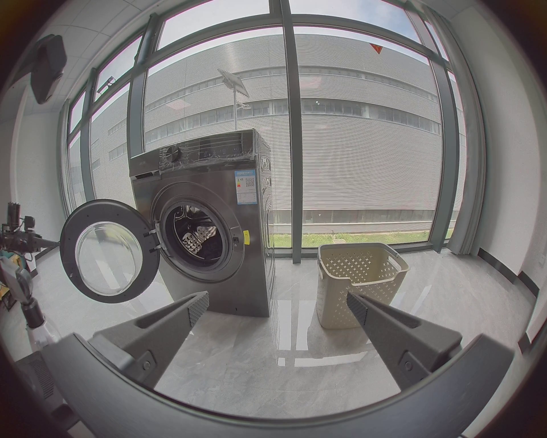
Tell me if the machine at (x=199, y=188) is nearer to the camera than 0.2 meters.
No.

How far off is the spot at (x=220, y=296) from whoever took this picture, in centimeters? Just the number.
64.0

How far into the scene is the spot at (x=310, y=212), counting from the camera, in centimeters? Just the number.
112.1

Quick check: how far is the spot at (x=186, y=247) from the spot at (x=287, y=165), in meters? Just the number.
0.837

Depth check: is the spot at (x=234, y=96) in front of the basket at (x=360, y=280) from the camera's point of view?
No.

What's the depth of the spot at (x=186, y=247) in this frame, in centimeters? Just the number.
63.1

